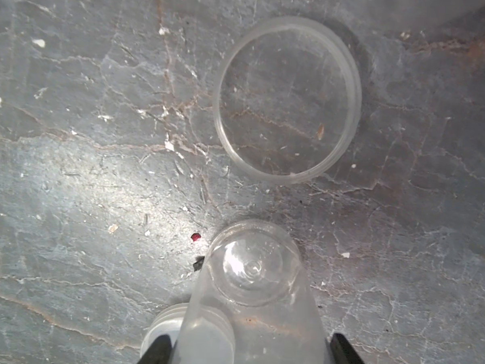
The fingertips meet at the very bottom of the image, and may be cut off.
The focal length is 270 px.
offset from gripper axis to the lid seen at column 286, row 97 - 1.5 cm right, 7.2 cm up
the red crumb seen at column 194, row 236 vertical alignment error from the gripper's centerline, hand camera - 0.5 cm up
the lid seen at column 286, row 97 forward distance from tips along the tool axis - 7.5 cm
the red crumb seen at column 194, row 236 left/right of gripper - left
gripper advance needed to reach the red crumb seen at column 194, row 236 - 6.4 cm
